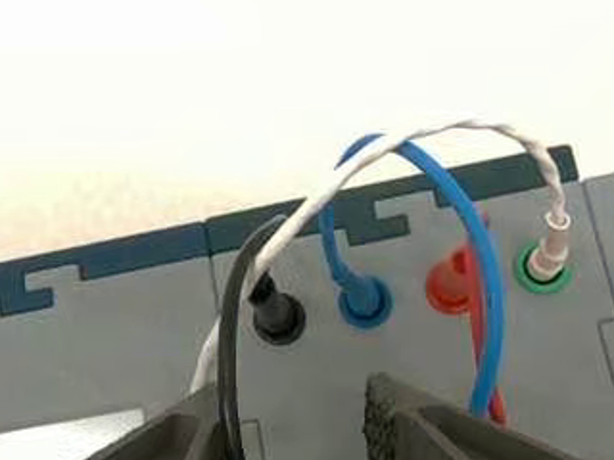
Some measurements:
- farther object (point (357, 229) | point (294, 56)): Point (294, 56).
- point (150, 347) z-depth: 21.6 centimeters.
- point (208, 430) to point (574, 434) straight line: 12.2 centimeters.
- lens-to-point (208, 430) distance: 11.1 centimeters.
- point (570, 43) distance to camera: 30.3 centimeters.
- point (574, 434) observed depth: 20.1 centimeters.
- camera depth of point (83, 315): 22.0 centimeters.
